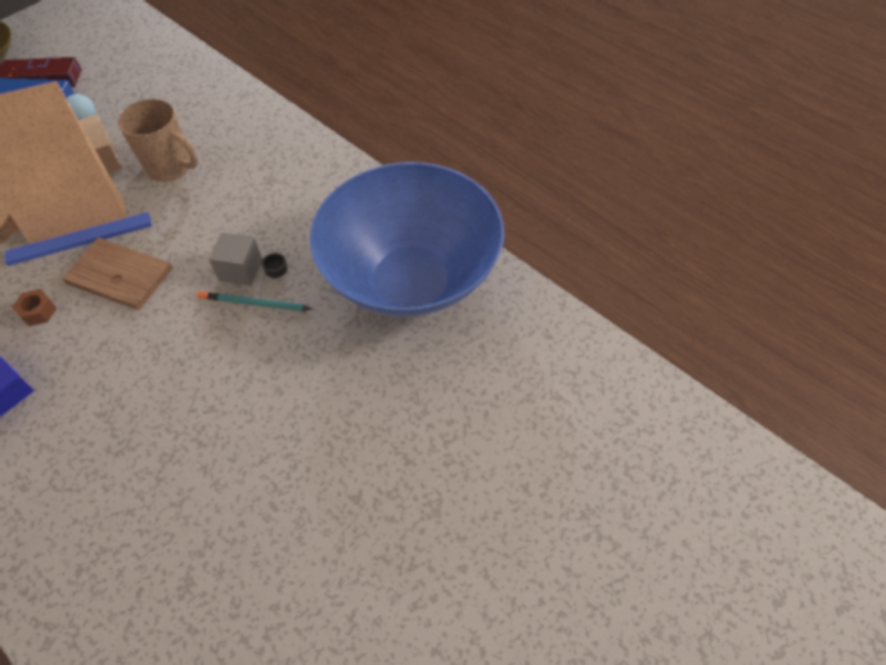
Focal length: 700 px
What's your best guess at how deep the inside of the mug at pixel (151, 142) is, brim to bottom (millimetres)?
86
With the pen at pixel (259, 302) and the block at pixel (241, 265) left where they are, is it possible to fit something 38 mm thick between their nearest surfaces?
No.
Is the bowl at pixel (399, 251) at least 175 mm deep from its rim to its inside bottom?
No.
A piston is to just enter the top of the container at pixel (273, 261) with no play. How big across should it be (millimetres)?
26
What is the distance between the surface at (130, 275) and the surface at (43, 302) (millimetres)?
104
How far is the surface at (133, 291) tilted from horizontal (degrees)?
0
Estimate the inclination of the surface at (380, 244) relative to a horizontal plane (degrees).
44
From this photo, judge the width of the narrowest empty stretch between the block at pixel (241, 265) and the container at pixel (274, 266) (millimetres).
7
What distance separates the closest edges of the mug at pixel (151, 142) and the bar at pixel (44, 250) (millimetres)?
64
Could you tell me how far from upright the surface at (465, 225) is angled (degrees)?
38
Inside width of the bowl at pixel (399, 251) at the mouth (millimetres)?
219
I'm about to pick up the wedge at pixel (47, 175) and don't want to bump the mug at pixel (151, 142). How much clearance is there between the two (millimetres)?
46
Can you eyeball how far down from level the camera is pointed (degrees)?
57
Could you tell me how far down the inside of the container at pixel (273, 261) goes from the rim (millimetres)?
12
